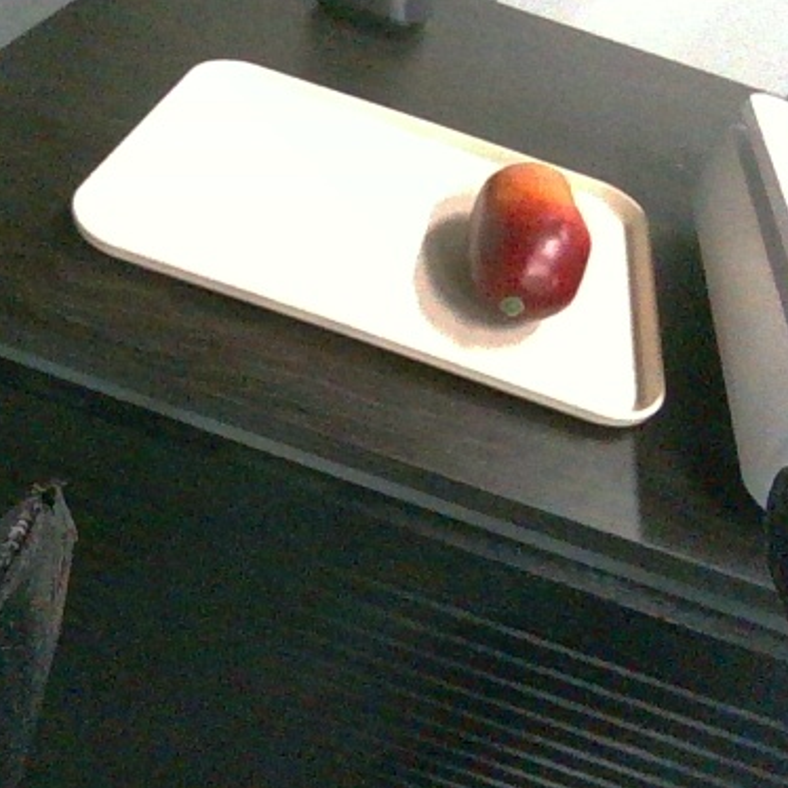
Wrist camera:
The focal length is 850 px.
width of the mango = 6cm.
